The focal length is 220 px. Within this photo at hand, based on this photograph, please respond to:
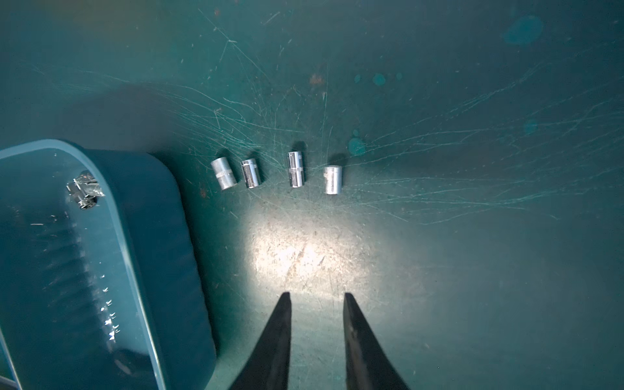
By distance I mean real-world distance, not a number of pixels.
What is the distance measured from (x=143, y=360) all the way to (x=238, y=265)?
16.6 cm

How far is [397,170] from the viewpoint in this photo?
157 mm

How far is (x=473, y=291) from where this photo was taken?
0.16 metres

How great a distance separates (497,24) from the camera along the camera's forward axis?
0.13m

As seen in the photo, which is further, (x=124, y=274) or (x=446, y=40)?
(x=124, y=274)

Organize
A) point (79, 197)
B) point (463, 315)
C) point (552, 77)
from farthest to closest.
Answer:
point (79, 197)
point (463, 315)
point (552, 77)

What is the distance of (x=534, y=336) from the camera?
15.3cm

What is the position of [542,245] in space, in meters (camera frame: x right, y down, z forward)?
(0.153, 0.035, 0.144)

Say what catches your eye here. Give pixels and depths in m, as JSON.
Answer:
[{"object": "box", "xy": [151, 220], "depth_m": 0.158}]

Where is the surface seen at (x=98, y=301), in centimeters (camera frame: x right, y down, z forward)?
(-23.4, 11.6, 24.2)

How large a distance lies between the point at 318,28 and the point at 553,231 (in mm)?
203

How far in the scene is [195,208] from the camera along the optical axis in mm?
199

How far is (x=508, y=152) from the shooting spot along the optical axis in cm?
14.1

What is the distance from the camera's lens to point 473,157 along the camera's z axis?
0.478ft

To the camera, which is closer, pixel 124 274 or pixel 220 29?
pixel 220 29

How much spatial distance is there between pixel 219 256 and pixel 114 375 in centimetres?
18.5

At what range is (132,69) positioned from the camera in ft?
0.63

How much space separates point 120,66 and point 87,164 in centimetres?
11.2
